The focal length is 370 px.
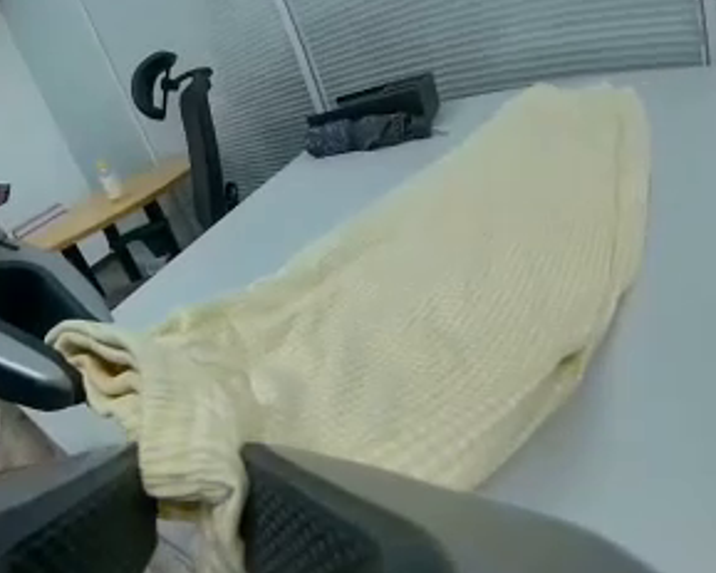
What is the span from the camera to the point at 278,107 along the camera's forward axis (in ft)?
4.08

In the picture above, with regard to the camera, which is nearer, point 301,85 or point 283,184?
point 283,184

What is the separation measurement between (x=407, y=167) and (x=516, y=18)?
0.60m

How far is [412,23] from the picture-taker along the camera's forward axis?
36.25 inches

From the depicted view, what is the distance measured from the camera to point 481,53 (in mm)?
911

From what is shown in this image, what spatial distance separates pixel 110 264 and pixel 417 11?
8.829ft

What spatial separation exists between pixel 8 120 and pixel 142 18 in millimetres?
1569

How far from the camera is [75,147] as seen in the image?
78.61 inches

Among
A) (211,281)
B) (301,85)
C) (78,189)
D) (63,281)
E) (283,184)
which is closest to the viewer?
(63,281)

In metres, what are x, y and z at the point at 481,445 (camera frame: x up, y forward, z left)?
(-0.083, 0.205, -0.069)

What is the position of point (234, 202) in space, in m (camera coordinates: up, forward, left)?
(0.234, 0.980, 0.331)

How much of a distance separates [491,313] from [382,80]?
3.255 feet

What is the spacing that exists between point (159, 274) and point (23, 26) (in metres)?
2.60

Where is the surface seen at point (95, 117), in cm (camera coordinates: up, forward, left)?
(102.8, 170.9, 149.5)

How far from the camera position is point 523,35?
84.3 centimetres

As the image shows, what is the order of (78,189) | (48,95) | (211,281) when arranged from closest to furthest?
1. (211,281)
2. (48,95)
3. (78,189)

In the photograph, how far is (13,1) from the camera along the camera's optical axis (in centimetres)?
129.9

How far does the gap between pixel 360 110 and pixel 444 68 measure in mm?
409

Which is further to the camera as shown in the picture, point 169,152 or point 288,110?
point 169,152

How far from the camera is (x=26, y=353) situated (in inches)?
4.51

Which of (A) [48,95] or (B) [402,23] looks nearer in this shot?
(B) [402,23]

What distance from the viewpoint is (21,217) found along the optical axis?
6.109 feet

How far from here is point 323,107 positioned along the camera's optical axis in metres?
1.18
